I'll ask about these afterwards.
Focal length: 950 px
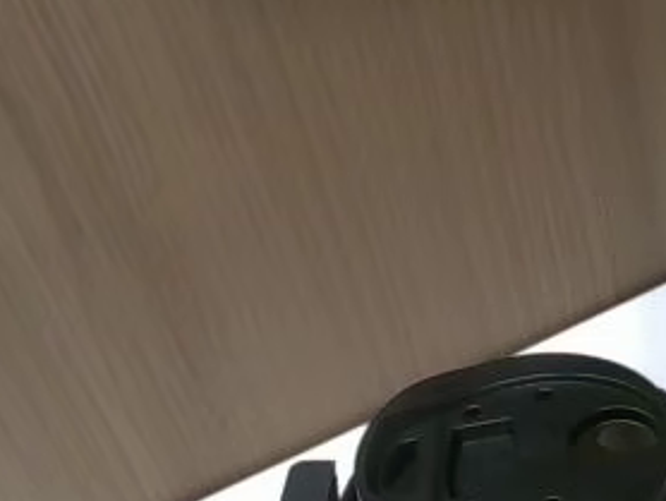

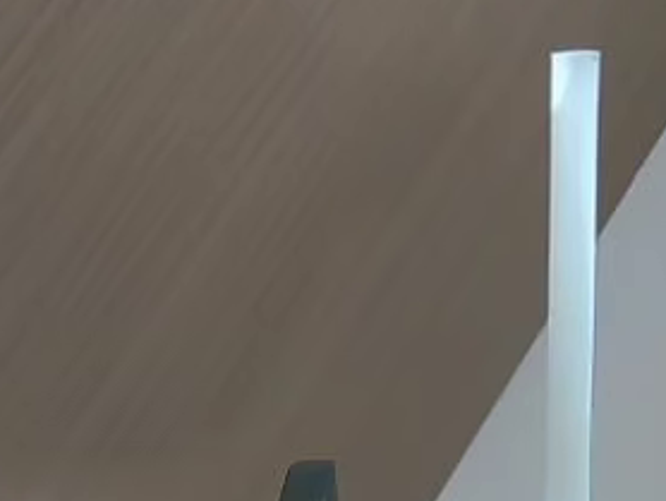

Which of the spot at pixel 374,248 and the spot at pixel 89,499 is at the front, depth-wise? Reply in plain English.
It looks like the spot at pixel 89,499 is nearer.
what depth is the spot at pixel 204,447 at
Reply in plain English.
Its depth is about 52.6 cm.
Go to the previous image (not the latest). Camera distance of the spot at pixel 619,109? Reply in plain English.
Roughly 40.2 cm from the viewpoint.
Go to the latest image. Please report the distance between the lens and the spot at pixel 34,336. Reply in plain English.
The depth is 40.4 cm.
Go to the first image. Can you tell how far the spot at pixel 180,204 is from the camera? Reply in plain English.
36.2 cm.
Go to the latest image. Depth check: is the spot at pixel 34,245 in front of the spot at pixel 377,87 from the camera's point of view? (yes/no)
yes
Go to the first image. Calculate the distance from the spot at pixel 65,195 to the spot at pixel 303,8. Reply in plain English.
Looks like 10.6 cm.
